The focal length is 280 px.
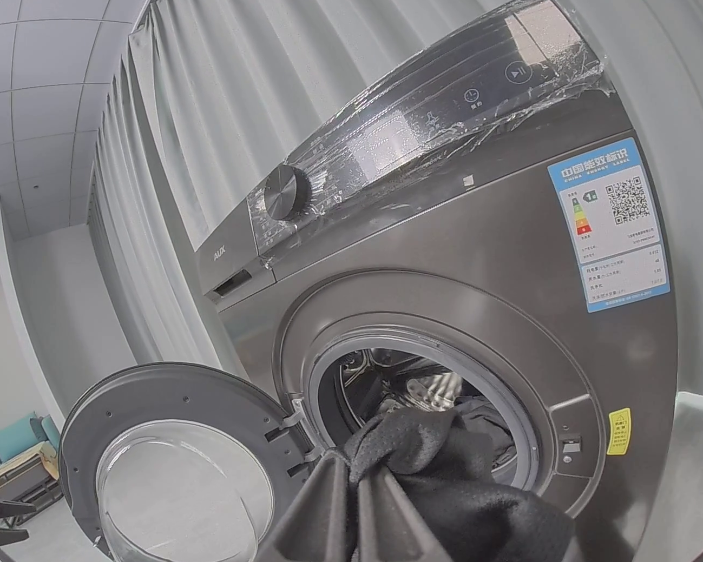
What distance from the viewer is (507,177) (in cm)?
18.4

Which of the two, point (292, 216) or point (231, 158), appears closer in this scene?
point (292, 216)

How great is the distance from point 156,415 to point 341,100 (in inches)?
34.97

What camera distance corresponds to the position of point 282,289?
35.6cm

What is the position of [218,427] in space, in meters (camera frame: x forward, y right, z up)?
(0.375, -0.207, -0.225)

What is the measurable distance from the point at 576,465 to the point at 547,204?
0.26m

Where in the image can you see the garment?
(485,528)

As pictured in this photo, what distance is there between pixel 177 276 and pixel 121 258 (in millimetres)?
937

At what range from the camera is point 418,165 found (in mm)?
214

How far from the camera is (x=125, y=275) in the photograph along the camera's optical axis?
1761 millimetres

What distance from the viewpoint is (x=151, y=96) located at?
1222mm

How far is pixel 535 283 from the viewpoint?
0.19 meters

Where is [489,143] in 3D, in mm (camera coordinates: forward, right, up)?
(183, 100, 101)

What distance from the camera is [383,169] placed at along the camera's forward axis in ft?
0.75

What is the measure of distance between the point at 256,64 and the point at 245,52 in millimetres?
118

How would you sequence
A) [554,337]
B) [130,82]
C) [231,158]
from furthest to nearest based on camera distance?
[130,82]
[231,158]
[554,337]

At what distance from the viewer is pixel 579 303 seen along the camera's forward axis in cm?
17.6
